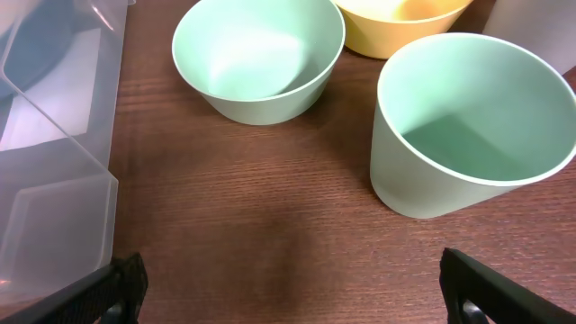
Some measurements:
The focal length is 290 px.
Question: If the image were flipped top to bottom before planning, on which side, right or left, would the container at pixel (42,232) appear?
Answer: left

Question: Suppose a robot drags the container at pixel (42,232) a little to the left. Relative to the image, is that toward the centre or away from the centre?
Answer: away from the centre

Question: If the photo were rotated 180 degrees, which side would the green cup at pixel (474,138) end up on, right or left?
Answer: left

